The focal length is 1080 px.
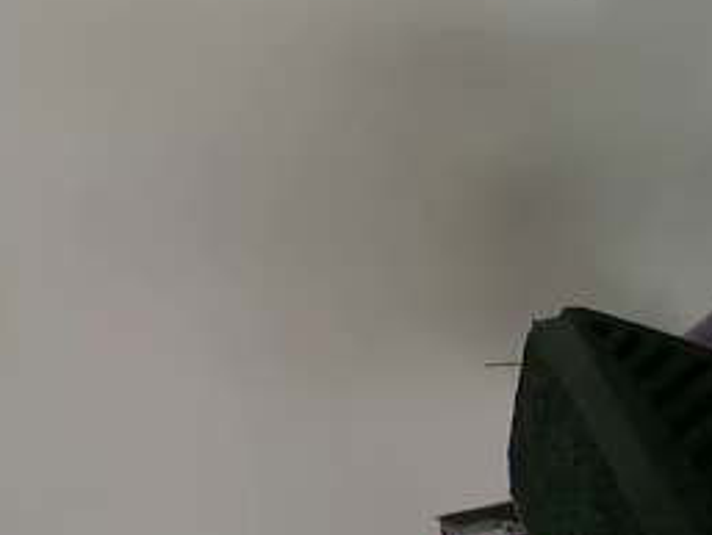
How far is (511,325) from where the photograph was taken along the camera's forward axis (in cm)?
47.6

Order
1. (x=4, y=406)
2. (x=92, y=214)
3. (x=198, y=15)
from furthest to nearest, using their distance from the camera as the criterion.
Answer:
1. (x=198, y=15)
2. (x=92, y=214)
3. (x=4, y=406)

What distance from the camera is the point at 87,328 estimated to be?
43.0cm

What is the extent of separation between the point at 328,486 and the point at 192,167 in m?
0.151

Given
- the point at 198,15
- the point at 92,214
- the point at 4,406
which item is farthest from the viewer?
the point at 198,15

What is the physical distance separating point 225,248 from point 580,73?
0.204 m

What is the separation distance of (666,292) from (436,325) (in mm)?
109

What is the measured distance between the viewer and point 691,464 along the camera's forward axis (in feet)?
0.309

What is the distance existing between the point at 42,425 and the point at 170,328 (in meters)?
0.065

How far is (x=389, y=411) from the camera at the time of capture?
0.446 metres

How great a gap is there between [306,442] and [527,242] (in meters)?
0.141

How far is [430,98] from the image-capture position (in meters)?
0.520

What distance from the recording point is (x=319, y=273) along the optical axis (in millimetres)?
466

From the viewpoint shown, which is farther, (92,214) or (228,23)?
(228,23)

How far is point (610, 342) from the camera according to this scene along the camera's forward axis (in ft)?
0.363

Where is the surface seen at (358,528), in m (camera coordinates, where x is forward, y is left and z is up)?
(0.422, 0.000, -0.100)

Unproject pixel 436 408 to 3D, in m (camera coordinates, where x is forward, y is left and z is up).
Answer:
(0.452, -0.031, -0.057)

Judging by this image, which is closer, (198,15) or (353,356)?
(353,356)

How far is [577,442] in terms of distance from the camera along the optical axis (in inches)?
4.04

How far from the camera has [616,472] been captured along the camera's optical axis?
0.310 feet

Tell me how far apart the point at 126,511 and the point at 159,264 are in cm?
10.5

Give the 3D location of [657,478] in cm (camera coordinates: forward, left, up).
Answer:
(9.2, -2.4, -1.7)
